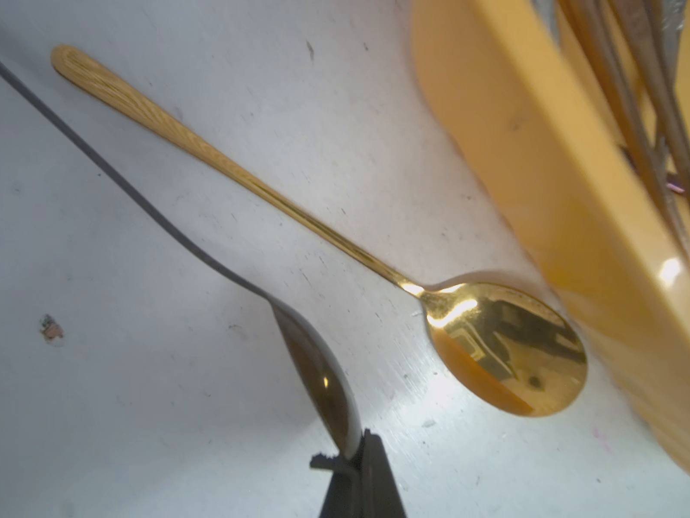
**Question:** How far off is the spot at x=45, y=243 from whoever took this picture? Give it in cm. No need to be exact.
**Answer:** 12 cm

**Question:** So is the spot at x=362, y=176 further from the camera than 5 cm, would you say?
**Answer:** Yes

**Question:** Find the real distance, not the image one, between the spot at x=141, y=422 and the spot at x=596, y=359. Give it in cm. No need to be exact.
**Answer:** 19 cm

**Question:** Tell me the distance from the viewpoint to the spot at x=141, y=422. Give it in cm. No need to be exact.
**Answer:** 12 cm

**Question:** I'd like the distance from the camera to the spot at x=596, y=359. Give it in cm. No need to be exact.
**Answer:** 12 cm

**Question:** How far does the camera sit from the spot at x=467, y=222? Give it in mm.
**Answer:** 113 mm

